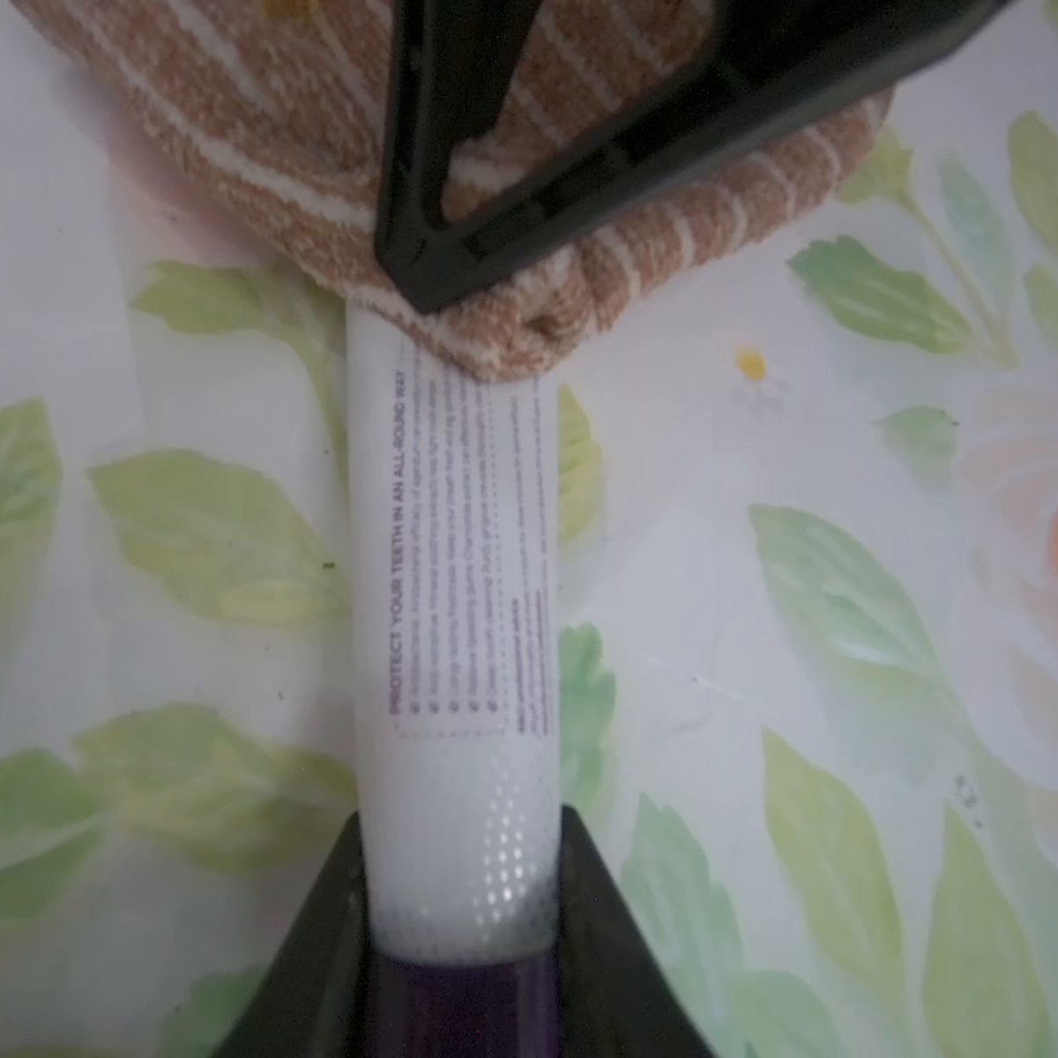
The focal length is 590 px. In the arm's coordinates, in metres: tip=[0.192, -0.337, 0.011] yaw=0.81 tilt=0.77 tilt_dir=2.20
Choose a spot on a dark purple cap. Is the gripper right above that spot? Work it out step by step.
Dark purple cap: at (455, 999)
Where the gripper would land: (474, 851)
Error right in the picture ~ -0.007 m
Error up in the picture ~ -0.010 m
Picture right, in the arm's axes = (cos(yaw), sin(yaw)) = (cos(0.81), sin(0.81)) = (0.689, 0.724)
Picture up, in the arm's axes = (-sin(yaw), cos(yaw)) = (-0.724, 0.689)
Move = error right * picture right + error up * picture up = -0.007 * (0.689, 0.724) + (-0.010) * (-0.724, 0.689) = (0.002, -0.012) m
Goal = tip + move = (0.192, -0.337) + (0.002, -0.012) = (0.194, -0.349) m
Distance to move = sqrt(0.002**2 + (-0.012)**2) = 0.012 m
Lined up (within 0.02 m)? 0.012 < 0.02, so yes
